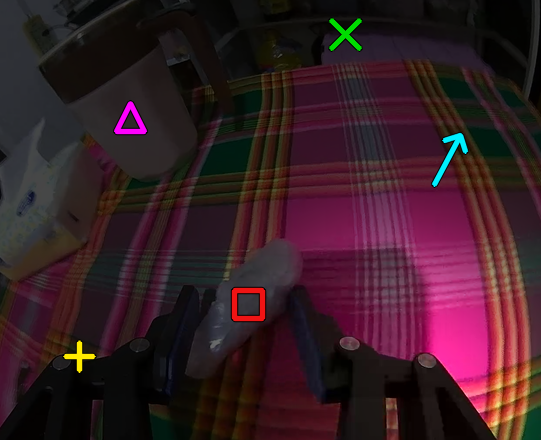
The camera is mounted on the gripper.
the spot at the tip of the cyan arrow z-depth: 6.2 inches
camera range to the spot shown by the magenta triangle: 6.0 inches
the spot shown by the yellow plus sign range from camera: 5.0 inches
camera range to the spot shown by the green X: 29.2 inches
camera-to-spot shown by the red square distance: 4.4 inches
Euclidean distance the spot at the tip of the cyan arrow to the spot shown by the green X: 32.8 inches
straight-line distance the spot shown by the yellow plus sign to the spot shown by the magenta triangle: 6.6 inches
